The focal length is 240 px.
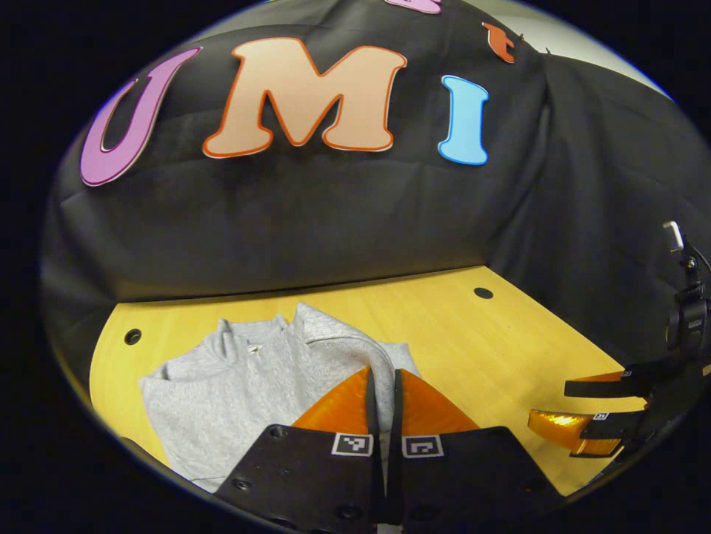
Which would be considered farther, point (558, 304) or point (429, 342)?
point (558, 304)

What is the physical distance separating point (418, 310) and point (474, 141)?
0.382 m

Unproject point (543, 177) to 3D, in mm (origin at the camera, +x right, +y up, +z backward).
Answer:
(474, 273, -427)

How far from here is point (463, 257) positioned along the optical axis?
0.504 metres

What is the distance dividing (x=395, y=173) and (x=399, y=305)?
0.266m

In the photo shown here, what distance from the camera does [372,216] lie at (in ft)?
1.270

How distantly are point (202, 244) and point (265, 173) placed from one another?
0.557 feet

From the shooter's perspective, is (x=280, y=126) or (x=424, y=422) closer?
(x=424, y=422)

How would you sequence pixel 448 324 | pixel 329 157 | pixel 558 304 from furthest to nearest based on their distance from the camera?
pixel 558 304 → pixel 448 324 → pixel 329 157

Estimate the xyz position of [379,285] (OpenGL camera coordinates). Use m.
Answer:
(0.050, -0.043, -0.494)

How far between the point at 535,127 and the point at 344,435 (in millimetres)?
679

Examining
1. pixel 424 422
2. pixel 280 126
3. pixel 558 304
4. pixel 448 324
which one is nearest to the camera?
pixel 424 422

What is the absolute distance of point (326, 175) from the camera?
33.6 cm

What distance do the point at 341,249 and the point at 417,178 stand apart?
0.193 metres

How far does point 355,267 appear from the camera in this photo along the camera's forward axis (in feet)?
1.469

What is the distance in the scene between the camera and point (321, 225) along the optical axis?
0.384 meters

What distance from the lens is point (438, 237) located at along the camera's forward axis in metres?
0.453

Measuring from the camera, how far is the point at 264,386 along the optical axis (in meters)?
0.255

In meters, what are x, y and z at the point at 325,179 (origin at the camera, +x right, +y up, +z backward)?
(-0.049, 0.152, -0.339)

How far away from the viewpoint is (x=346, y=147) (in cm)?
31.4

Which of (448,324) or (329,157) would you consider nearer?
(329,157)

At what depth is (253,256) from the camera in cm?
38.2

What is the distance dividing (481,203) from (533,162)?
0.724 feet
